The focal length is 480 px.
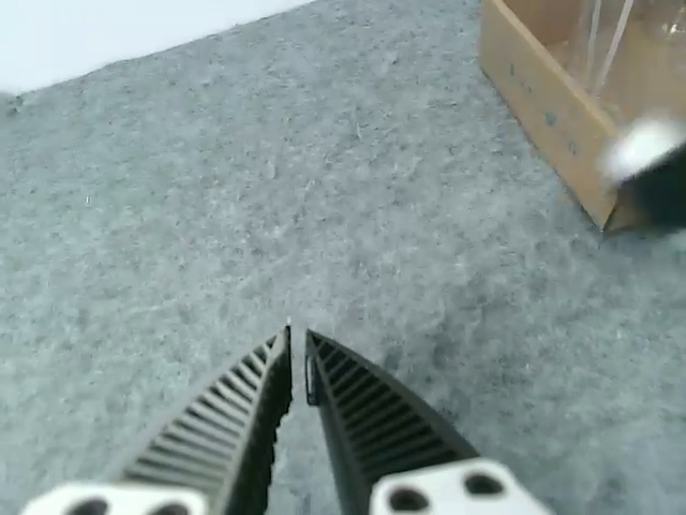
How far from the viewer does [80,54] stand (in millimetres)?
411

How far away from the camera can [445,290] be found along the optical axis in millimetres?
223

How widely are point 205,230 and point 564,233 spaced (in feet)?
0.620

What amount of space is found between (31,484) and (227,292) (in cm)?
12.0

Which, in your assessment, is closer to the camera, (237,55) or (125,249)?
(125,249)

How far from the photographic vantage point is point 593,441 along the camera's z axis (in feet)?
0.599

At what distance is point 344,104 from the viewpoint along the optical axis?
12.44 inches

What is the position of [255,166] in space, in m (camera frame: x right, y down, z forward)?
(-0.052, -0.058, 0.295)

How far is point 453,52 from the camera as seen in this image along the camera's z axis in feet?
1.106

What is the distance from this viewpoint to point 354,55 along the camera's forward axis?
1.161 ft

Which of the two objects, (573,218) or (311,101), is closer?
(573,218)

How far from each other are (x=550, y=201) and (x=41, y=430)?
0.877 ft

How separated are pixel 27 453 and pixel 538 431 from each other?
0.224 meters

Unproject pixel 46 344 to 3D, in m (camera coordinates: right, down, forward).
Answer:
(-0.151, 0.043, 0.249)

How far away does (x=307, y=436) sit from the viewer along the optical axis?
0.654 feet

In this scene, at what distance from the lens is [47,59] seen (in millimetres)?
404

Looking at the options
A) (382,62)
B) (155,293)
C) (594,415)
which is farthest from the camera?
(382,62)

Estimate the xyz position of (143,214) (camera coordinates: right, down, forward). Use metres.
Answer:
(-0.120, -0.029, 0.292)

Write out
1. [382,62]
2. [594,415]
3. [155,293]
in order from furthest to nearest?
[382,62] → [155,293] → [594,415]

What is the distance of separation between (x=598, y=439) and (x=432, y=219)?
0.392 feet

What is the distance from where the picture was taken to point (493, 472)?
7.6 centimetres

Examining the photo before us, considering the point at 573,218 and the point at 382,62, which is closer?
the point at 573,218
